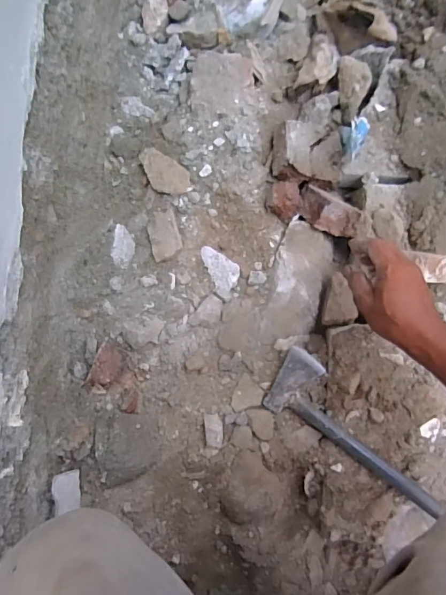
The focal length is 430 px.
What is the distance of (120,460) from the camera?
1.854 feet

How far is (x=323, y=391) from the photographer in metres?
0.602

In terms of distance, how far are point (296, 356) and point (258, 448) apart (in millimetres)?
137

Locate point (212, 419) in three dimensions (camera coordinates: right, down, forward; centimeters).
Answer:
(-1.4, 16.8, 58.4)

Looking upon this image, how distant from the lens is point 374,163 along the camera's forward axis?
66.2cm

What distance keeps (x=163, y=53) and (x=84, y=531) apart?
0.688 meters

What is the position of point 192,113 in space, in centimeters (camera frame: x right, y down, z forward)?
(-4.9, -29.3, 67.6)

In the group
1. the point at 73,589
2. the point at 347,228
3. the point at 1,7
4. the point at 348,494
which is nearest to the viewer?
the point at 73,589

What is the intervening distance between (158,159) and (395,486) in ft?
1.827

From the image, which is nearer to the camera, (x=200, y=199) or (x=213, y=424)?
(x=213, y=424)

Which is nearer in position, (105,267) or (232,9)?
(105,267)

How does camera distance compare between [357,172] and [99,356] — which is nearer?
[99,356]

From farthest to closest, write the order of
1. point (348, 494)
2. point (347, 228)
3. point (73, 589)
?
point (347, 228), point (348, 494), point (73, 589)

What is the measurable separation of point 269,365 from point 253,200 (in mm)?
255

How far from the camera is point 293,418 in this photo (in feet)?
1.950

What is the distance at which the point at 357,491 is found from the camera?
1.836 feet

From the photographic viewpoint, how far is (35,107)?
0.531m

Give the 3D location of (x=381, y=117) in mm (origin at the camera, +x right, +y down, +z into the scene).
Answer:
(248, -282, 666)

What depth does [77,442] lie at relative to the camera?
0.599 meters

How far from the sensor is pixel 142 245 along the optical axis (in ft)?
2.100

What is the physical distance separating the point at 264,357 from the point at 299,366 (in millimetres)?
57

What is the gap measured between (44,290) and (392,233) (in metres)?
0.497

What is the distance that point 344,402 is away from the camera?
575 millimetres
